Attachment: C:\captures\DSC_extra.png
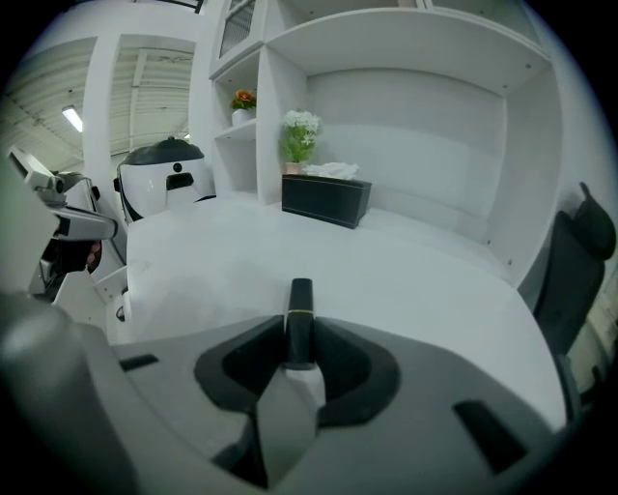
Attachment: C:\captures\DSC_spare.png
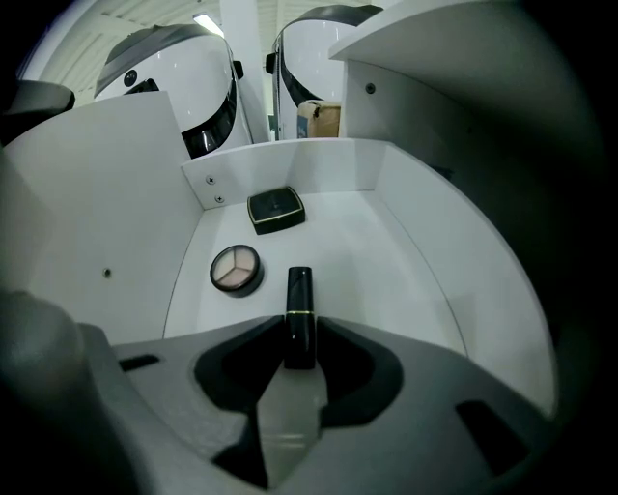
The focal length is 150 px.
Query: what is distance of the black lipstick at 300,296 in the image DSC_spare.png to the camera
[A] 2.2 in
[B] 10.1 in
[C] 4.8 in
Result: C
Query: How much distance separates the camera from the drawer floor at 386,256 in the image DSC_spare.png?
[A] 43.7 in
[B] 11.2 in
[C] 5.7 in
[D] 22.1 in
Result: C
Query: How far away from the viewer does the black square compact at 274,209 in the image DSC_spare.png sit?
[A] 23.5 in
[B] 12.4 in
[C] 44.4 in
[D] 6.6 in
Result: D
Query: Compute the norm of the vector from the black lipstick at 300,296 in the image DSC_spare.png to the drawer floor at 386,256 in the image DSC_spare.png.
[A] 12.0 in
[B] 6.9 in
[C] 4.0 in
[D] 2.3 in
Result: C
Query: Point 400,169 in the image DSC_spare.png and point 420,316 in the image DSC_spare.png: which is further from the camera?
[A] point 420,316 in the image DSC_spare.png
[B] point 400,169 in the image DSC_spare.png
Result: B
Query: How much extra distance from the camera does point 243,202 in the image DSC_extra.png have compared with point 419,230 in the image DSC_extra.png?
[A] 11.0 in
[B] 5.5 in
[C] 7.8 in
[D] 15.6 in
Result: B
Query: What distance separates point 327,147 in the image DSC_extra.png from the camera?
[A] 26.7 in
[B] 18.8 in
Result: B
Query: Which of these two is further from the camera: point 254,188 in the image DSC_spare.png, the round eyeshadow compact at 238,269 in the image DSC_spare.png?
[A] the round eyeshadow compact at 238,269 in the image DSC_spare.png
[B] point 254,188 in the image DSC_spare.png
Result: B
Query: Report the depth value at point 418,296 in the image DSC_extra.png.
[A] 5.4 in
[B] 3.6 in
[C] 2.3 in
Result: A
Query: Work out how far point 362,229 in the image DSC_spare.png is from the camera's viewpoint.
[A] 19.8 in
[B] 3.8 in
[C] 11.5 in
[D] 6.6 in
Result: D
